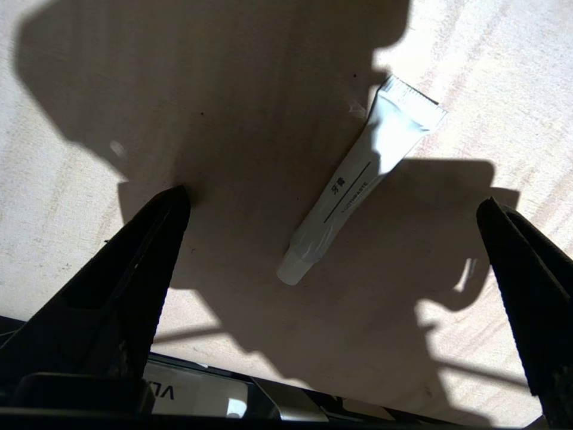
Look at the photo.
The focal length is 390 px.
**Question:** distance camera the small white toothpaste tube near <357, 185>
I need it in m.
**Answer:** 0.115 m

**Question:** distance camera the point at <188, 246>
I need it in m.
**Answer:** 0.133 m

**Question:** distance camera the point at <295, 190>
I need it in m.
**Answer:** 0.120 m

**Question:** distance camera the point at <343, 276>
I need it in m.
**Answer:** 0.138 m

